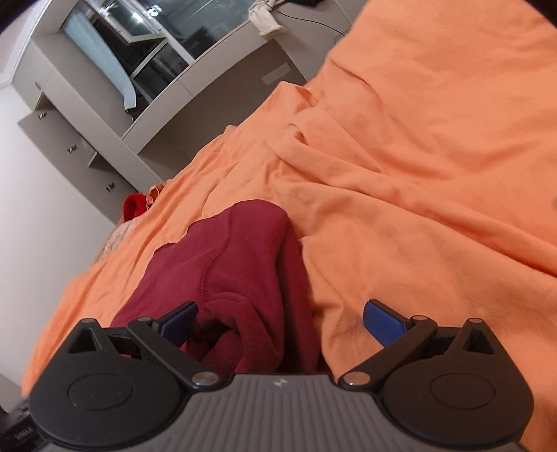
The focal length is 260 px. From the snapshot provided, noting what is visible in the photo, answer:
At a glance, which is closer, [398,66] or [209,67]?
[398,66]

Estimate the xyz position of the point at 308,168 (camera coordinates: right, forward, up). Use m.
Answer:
(0.025, 0.229, 0.067)

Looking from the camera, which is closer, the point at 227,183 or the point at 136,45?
the point at 227,183

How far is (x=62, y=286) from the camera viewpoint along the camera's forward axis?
1355 millimetres

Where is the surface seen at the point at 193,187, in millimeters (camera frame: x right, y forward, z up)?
(-192, 528, 116)

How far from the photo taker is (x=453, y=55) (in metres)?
0.145

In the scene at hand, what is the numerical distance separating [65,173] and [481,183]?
2.531m

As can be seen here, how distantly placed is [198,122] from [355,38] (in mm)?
2167

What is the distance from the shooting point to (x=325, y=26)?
3.741ft

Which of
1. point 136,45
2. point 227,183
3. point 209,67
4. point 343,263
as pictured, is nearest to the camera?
point 343,263

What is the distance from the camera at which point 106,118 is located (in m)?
1.543

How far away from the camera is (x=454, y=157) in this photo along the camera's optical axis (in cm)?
13.7

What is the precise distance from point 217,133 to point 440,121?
233.1cm

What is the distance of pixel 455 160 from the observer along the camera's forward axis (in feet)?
0.445

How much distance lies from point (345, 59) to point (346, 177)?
20.8 centimetres

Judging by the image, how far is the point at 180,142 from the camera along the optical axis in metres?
2.211

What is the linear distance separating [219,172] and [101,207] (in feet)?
6.675

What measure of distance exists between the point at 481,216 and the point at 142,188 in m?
2.326

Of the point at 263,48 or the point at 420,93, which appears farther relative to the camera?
the point at 263,48

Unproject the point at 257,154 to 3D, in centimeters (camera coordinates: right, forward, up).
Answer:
(-3.4, 35.5, 12.5)

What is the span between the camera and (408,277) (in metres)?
0.118

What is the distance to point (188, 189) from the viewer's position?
0.532 m

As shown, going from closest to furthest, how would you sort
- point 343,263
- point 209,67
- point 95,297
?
point 343,263 → point 95,297 → point 209,67
